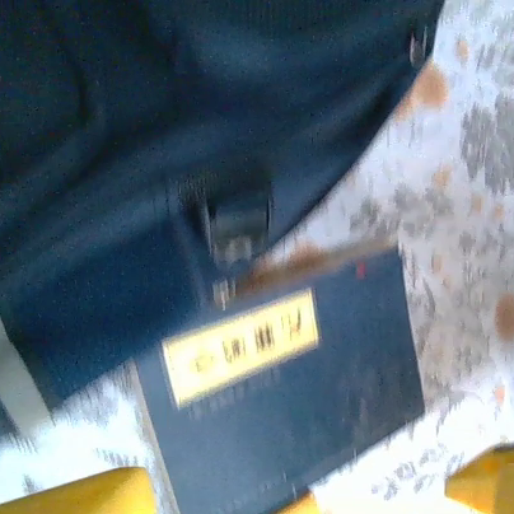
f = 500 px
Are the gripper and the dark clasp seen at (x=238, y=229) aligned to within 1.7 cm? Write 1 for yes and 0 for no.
0

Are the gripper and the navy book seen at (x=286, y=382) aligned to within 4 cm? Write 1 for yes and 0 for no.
0

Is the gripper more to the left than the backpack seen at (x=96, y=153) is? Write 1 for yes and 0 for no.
0

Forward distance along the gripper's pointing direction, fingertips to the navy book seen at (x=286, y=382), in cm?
Approximately 16.5 cm.

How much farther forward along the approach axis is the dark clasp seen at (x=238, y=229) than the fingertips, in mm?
127 mm along the approach axis.

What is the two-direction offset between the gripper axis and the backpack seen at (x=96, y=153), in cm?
Shift 6.2 cm left and 5.1 cm up.

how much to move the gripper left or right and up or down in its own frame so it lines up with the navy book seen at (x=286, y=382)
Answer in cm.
It's 1.9 cm left and 9.0 cm down.

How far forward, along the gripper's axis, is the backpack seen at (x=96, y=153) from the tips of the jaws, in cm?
Approx. 6.9 cm.

